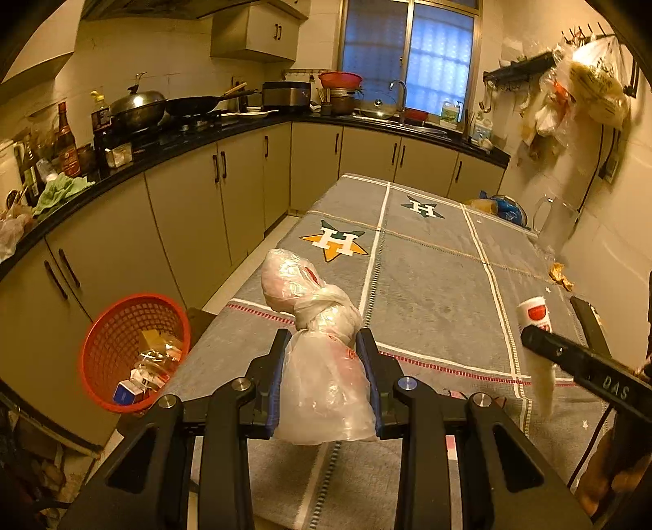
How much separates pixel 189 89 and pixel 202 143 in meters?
0.762

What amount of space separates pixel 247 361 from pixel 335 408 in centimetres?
17.1

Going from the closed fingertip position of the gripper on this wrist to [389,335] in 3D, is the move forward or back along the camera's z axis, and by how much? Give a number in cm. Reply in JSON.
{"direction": "forward", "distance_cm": 12.7}

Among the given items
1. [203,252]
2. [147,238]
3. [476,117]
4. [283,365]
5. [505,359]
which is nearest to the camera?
[283,365]

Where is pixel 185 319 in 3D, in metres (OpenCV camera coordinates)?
(-0.199, 0.070, 0.315)

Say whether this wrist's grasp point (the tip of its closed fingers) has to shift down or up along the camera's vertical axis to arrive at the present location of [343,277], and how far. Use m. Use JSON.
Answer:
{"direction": "up", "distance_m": 0.027}

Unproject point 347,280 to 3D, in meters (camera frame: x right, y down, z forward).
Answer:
(0.029, 0.013, 0.319)

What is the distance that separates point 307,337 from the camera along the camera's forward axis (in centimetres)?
9.9

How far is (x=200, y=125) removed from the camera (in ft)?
3.031

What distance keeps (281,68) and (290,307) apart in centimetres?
237.7

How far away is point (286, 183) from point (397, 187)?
1252 mm

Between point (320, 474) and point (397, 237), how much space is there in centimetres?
37.0

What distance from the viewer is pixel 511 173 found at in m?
1.100

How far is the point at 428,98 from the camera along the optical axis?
5.331 feet

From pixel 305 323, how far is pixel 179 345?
1.051 ft

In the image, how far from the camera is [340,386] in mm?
75

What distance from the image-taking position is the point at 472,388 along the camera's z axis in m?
0.207

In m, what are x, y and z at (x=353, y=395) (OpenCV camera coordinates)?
(0.009, 0.040, 0.073)

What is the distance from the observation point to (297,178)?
1.710 meters

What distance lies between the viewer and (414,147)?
1332 millimetres

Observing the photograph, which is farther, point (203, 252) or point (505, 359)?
point (203, 252)

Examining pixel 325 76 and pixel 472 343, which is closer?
pixel 472 343

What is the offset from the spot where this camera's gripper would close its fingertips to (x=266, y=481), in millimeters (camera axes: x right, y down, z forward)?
(-43, 123, 3)

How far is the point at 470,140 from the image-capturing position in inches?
58.31

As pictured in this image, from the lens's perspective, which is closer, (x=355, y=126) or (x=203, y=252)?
(x=203, y=252)

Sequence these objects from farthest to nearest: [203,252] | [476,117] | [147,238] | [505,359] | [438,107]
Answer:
[438,107]
[476,117]
[203,252]
[147,238]
[505,359]

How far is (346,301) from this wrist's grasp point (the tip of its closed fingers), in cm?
2.6
